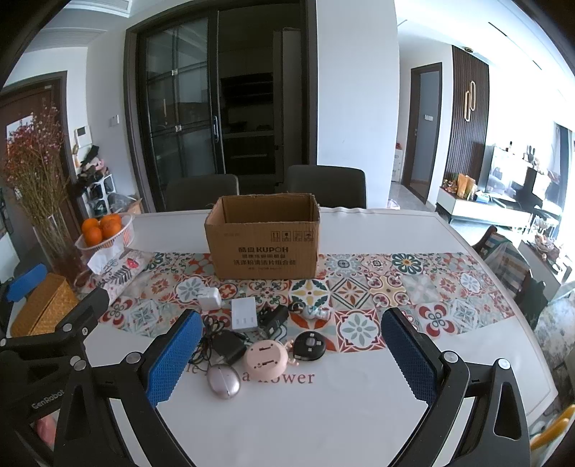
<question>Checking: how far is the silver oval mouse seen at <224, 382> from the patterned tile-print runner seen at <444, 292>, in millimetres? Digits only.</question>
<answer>520</answer>
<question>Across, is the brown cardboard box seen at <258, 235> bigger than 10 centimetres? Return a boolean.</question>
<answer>true</answer>
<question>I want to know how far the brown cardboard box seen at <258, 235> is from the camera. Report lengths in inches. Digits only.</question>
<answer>16.9</answer>
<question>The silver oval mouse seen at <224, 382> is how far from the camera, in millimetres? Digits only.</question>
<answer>281</answer>
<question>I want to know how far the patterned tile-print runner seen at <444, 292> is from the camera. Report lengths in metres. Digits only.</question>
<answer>0.450</answer>
